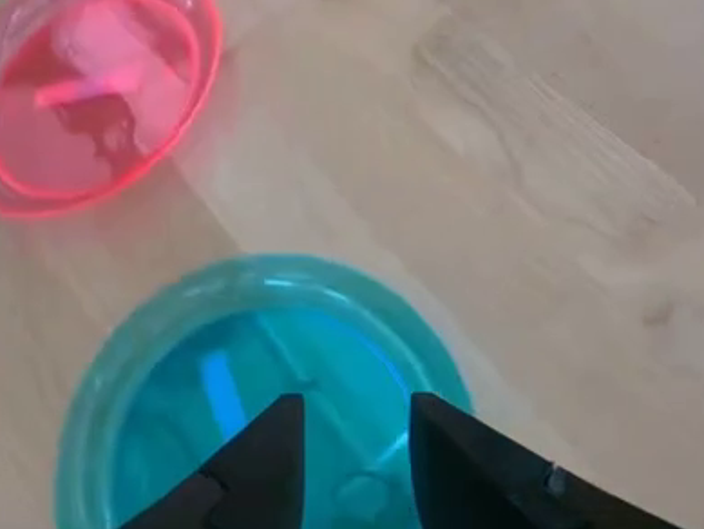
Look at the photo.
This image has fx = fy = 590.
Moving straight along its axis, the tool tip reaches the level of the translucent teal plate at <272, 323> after 12.3 centimeters.
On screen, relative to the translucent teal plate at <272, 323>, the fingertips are lower.
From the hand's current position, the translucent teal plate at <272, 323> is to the left.
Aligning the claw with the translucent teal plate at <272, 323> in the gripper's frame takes 2.0 centimeters to the left and 2.9 centimeters down.
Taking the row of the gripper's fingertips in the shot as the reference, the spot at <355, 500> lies below it.
